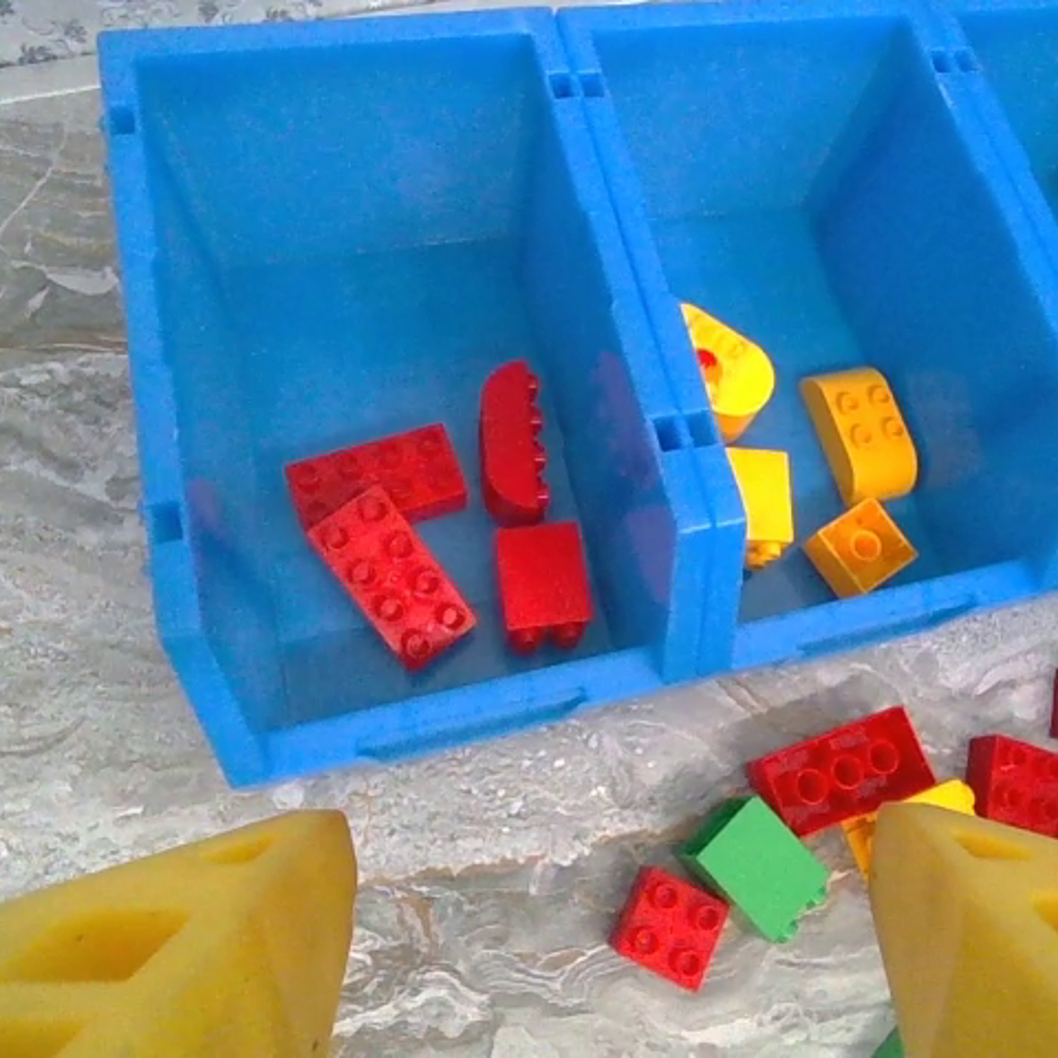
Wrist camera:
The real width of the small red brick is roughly 4 cm.
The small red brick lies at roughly 30 cm from the camera.
